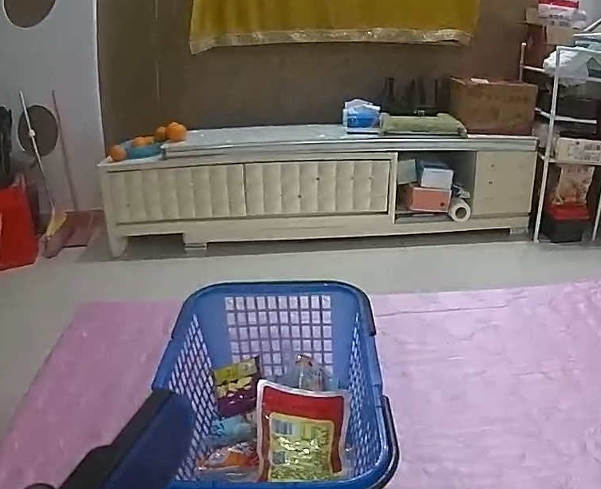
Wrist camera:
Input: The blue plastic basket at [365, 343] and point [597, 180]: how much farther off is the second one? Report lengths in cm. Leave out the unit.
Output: 133
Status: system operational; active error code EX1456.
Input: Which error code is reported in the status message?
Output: The reported error code is EX1456.
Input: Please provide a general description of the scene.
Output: The photo shows an indoor room with a blue lattice basket of packaged items resting on a pink quilted surface. Behind it, a long, low cream-coloured cabinet holds orange fruit, a cardboard box and other household items. A yellow cloth hangs above the cabinet, and a shelving rack stands on the right.
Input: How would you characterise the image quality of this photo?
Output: Somewhat soft, with limited fine detail.
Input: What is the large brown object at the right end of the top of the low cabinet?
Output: It is a cardboard box.
